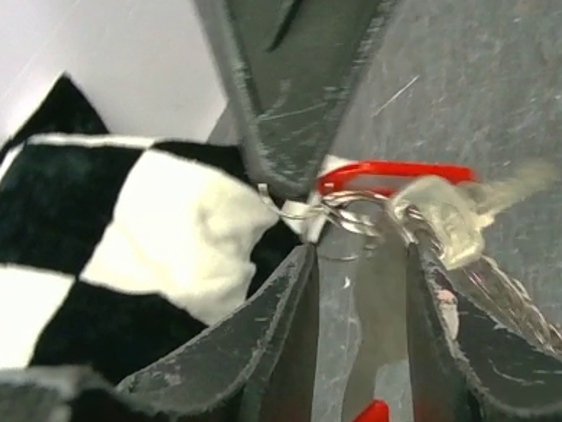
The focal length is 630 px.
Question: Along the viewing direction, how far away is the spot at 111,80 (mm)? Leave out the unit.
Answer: 841

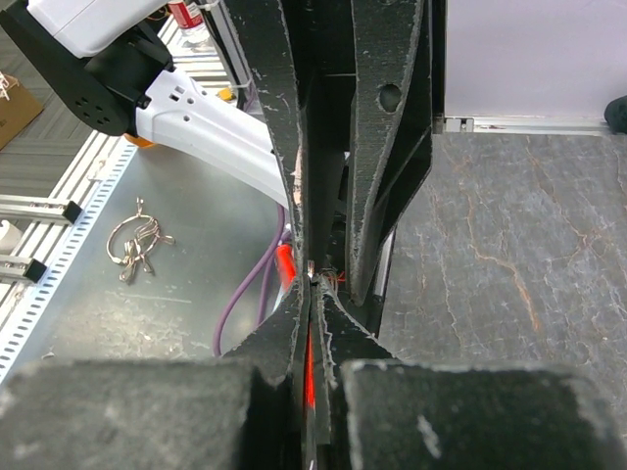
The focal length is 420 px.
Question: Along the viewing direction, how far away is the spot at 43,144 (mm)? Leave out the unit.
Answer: 2153

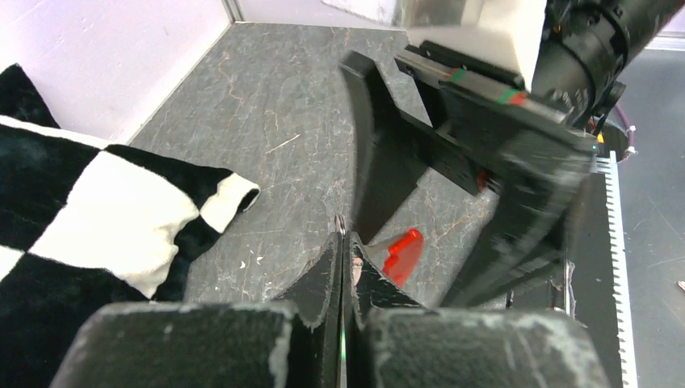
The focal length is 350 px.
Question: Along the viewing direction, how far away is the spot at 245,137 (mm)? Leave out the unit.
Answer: 644

